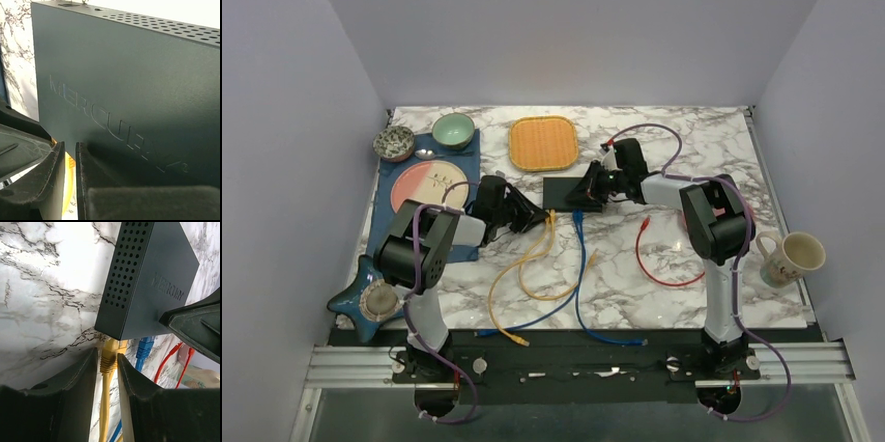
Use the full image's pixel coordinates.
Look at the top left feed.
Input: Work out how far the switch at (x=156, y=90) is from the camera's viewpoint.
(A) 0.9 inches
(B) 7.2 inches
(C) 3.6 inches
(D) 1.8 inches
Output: C
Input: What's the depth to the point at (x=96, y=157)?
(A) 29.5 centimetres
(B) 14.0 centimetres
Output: B
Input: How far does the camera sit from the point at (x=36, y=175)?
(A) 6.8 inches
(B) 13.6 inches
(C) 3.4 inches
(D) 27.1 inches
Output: C
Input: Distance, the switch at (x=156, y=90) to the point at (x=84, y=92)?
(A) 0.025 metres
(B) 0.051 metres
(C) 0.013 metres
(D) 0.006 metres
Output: B
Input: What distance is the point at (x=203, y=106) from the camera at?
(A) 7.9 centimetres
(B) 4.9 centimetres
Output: A
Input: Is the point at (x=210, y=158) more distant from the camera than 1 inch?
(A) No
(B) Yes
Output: B
